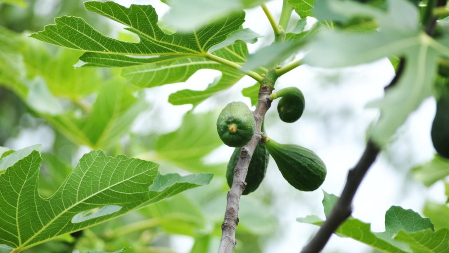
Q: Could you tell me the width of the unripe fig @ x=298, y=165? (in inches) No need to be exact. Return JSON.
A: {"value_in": 1}
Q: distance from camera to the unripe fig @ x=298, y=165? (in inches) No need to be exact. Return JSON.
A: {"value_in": 21}
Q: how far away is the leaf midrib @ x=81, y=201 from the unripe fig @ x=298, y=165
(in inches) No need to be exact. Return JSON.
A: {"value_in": 6}
